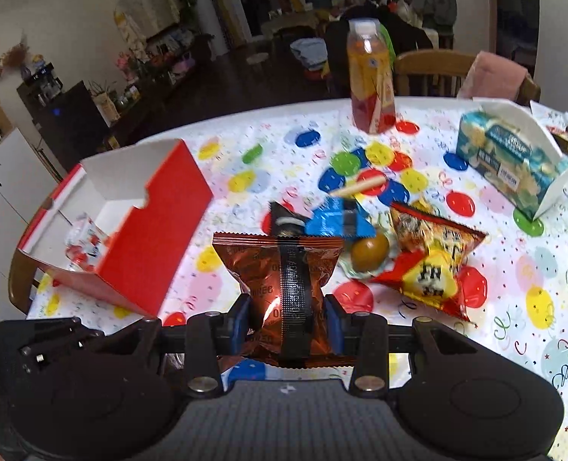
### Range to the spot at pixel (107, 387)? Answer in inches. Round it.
2 inches

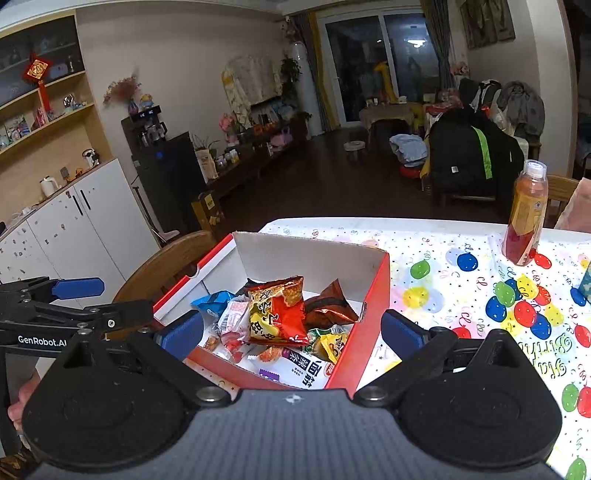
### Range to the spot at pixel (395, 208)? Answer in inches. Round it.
79 inches

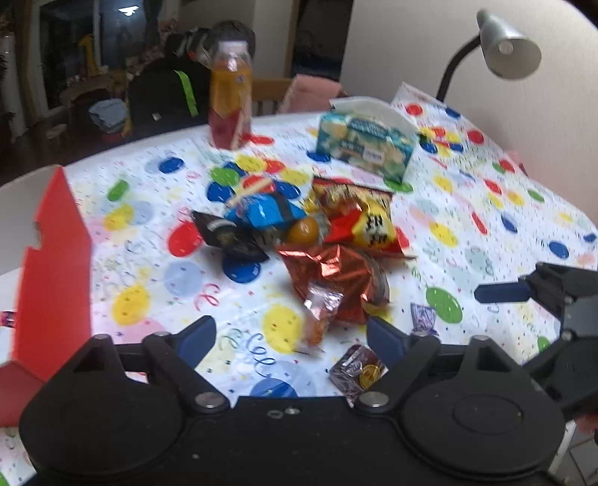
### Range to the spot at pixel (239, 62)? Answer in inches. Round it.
13 inches

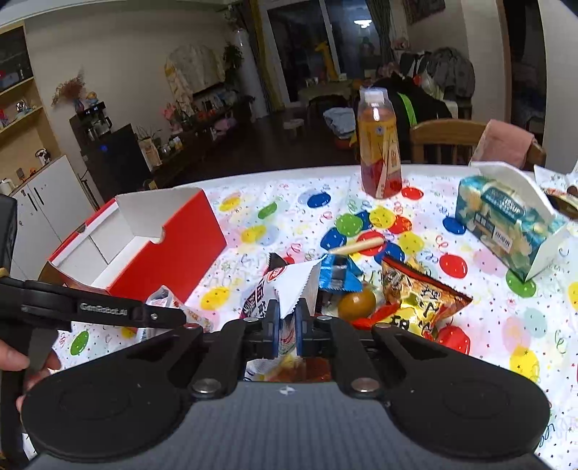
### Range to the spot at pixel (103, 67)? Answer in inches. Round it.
72 inches

